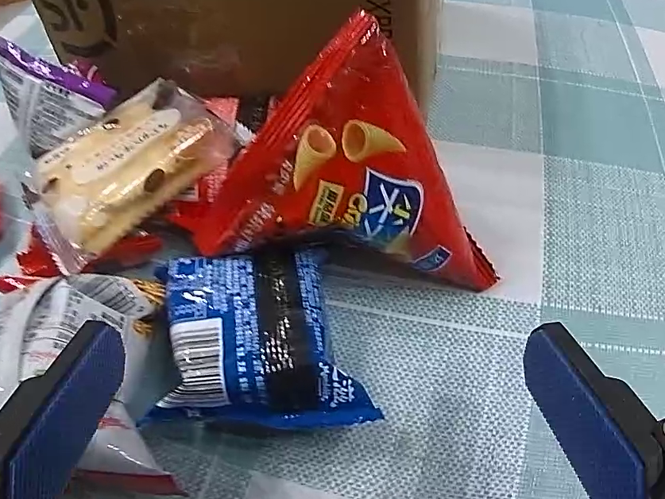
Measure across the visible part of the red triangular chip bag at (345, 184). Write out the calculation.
True size ≈ 7.9 cm
Edge pixels: (201, 251), (432, 145)
Size in pixels = √((432 - 201)² + (251 - 145)²) = 254 px
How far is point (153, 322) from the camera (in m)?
0.147
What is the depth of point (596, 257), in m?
0.161
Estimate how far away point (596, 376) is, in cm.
8.0
